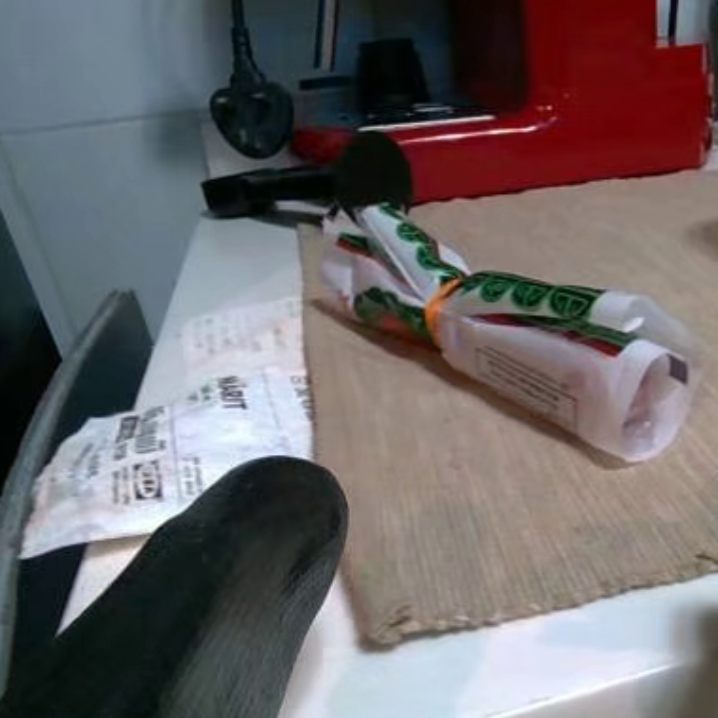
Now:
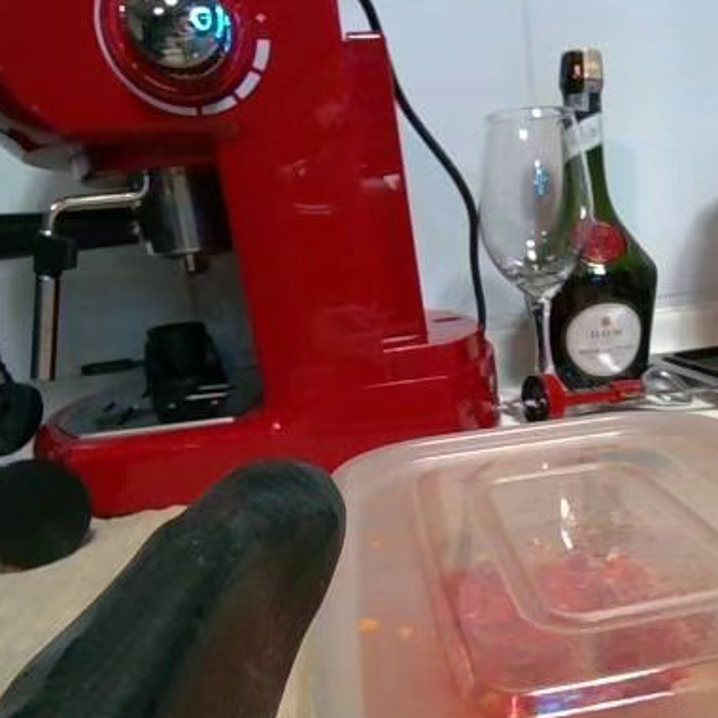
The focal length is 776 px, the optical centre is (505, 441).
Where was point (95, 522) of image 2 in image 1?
hidden
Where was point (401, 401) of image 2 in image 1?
[651, 104]
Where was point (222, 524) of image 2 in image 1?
on the gripper
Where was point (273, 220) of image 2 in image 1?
out of view
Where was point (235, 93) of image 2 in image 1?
out of view
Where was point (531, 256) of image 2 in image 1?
out of view
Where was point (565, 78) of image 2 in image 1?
out of view
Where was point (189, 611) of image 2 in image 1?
on the gripper
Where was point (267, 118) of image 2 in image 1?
out of view
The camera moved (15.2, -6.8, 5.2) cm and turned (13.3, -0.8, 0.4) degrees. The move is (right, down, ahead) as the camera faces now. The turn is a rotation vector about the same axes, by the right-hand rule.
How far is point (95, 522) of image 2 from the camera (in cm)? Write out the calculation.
In image 1: hidden, so can't triangulate
Estimated depth ≈ 40.4 cm
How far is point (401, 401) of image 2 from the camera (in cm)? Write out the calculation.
In image 1: (651, 104)
Lens distortion: small
With the camera's turn undone = (651, 104) rotated by (-13.3, 0.8, -0.4) degrees = (650, 300)
Shift in x = 650 − 401 = 249 px
Pixels from centre = 650 − 505 = 145 px
Depth = (focal length × move right − pixels from centre × move ahead) / shift = (776 × 15.2 − 145 × 5.2) / 249 = (11795.2 − 754) / 249 = 11041.2 / 249 = 44.3 cm
